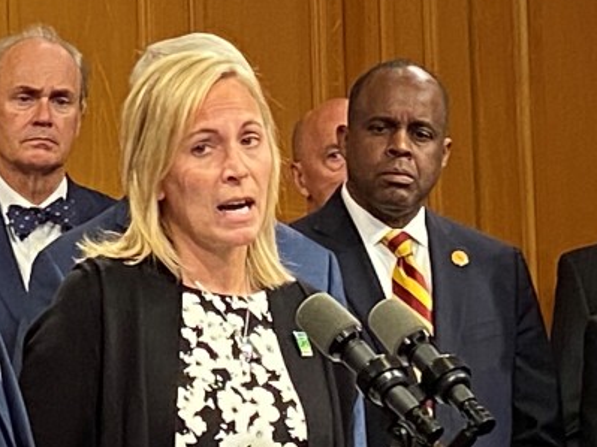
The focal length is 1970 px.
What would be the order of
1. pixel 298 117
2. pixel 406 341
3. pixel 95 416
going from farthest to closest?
pixel 298 117 > pixel 95 416 > pixel 406 341

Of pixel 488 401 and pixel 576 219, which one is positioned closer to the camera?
pixel 488 401

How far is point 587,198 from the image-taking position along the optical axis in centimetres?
692

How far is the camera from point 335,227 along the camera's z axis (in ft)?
14.8

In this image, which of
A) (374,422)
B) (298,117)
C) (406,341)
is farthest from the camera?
(298,117)

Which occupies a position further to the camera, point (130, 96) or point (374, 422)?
point (374, 422)

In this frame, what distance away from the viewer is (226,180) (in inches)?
122

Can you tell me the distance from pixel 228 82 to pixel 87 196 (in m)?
1.72

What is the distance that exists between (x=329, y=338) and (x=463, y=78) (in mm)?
4307

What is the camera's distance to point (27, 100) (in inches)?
188

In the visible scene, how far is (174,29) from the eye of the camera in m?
6.04

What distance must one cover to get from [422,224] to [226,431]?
1.73 m

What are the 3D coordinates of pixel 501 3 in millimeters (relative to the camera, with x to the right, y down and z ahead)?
(696, -753, 6790)

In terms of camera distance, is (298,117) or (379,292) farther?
(298,117)

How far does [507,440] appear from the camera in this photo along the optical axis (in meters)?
4.39

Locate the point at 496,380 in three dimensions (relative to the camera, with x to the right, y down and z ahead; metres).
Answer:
(0.44, 0.35, 4.42)

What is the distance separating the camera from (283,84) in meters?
6.30

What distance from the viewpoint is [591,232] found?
690 cm

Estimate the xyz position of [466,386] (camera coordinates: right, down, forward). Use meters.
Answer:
(0.20, 0.19, 2.33)

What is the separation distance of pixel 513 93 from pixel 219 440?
4079 mm

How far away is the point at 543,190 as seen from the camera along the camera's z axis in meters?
6.82

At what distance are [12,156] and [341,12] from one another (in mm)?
2057

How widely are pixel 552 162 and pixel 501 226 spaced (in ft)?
1.13
